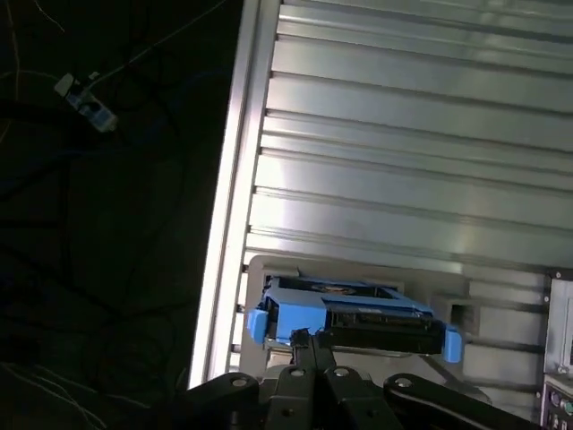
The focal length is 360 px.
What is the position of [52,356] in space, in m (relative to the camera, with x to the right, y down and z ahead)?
(-0.763, 0.449, 1.142)

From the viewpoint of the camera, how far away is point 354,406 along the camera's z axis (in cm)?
9.0

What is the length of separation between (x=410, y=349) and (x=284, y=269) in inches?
6.32

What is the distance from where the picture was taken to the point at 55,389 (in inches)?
45.01

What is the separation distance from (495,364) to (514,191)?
0.17 meters

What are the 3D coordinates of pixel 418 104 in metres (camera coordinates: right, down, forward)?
(0.134, -0.116, 0.357)

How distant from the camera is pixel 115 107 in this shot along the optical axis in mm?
1169

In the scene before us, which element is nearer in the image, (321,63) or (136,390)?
(321,63)

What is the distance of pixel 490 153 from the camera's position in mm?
355

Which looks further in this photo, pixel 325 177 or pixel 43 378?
pixel 43 378

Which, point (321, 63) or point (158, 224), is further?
point (158, 224)

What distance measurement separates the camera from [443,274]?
0.35 metres

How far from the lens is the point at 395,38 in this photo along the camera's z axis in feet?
1.18

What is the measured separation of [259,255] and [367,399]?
257 mm

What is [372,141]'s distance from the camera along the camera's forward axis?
356mm

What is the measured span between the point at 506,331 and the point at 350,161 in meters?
0.23

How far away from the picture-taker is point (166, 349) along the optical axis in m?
1.15

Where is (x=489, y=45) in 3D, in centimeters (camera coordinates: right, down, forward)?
(20.8, -17.8, 35.9)

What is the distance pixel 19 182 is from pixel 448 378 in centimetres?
109.6

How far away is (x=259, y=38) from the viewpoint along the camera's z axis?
359mm

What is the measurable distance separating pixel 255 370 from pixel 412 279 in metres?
0.17
